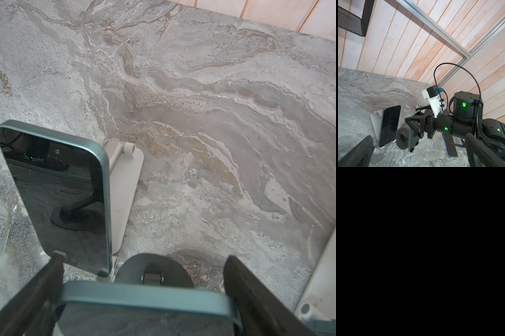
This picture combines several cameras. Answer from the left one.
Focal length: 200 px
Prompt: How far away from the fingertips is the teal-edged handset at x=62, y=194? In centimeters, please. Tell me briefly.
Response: Roughly 6.9 centimetres.

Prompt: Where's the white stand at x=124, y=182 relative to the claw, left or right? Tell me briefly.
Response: Left, no doubt.

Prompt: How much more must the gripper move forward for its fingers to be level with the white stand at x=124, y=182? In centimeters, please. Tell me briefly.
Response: Close to 12.6 centimetres.

